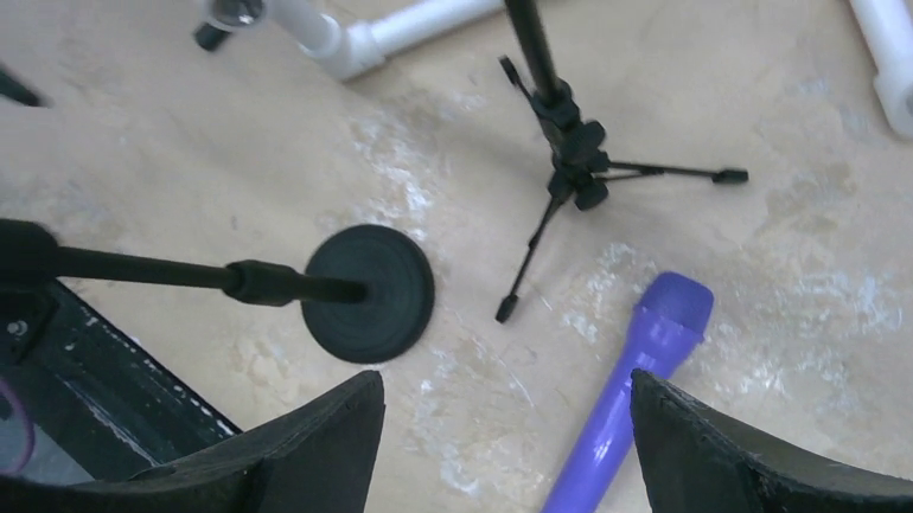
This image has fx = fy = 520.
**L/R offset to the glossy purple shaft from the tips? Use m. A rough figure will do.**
Right: 0.10 m.

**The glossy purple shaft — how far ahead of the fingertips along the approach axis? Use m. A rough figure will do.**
0.13 m.

